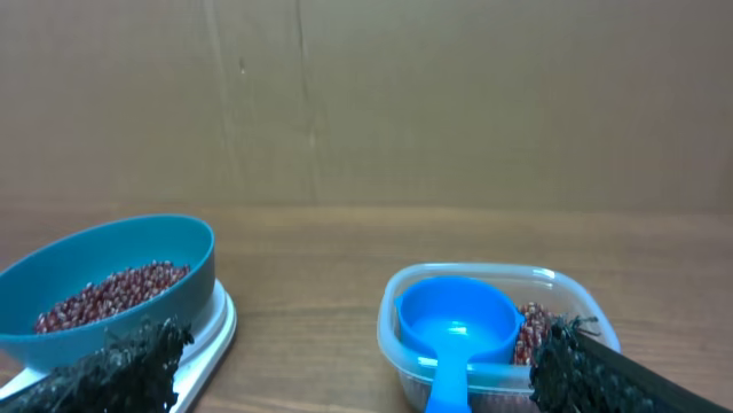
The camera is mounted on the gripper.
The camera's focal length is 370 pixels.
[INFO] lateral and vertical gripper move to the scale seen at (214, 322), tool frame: left by 13.3 cm, down by 16.0 cm
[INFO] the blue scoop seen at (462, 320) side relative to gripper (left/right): right
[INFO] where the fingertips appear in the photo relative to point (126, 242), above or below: below
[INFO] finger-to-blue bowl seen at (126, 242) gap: 36.8 cm
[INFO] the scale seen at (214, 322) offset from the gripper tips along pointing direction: 18.2 cm
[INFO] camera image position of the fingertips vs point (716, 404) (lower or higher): higher
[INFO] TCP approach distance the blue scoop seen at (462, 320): 17.3 cm
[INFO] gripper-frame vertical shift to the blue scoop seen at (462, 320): down by 14.7 cm
